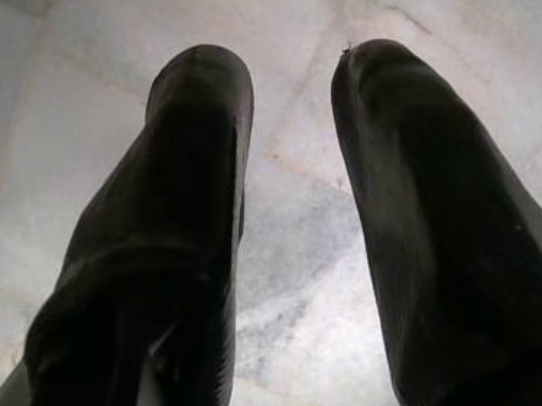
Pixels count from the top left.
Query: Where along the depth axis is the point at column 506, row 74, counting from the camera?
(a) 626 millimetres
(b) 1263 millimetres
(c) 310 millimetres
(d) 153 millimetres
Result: a
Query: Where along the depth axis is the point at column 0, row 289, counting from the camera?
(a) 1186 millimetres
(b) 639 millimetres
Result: b
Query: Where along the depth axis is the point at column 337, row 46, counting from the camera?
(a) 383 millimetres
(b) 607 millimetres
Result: b
